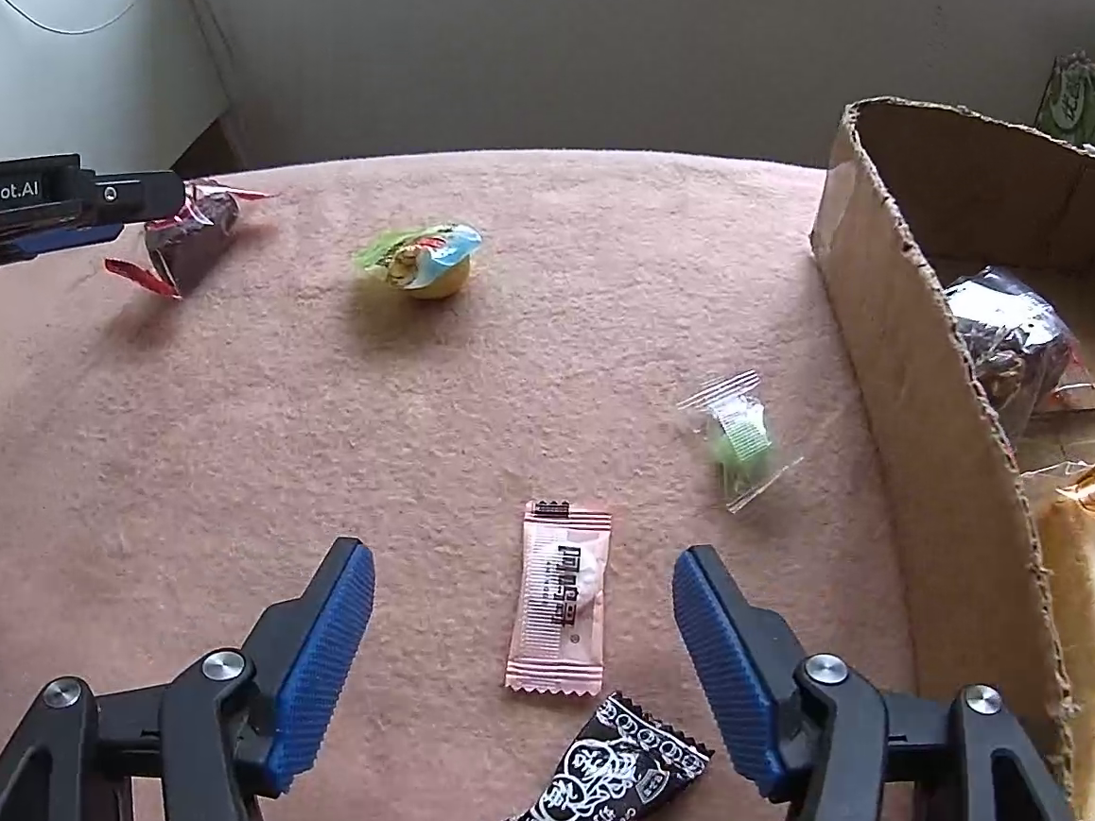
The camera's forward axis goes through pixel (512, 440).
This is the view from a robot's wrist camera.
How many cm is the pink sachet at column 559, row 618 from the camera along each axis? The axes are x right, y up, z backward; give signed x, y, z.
1.0, -5.1, -13.1
